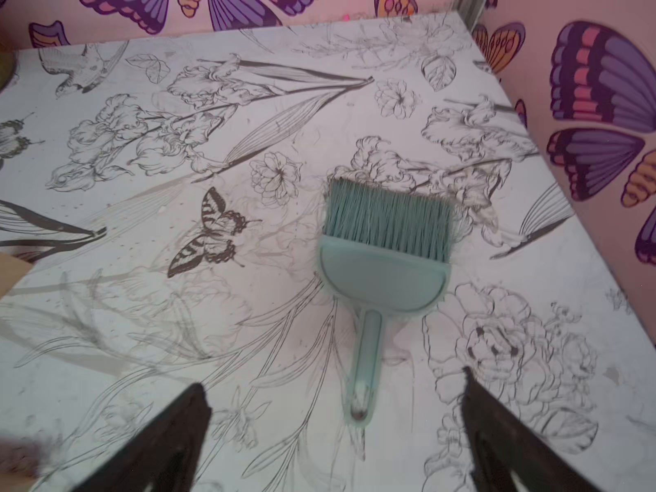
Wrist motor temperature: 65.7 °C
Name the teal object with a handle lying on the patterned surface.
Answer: It is a small hand brush with bristles.
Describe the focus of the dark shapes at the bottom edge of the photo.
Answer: The dark shapes at the bottom edge are blurry and out of focus.
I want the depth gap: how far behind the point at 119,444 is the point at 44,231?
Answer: 0.063 m
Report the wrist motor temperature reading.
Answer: 65.7 °C
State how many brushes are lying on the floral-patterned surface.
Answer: There is one brush on the surface.
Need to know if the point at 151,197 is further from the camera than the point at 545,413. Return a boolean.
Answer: True
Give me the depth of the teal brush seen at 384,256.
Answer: 0.250 m
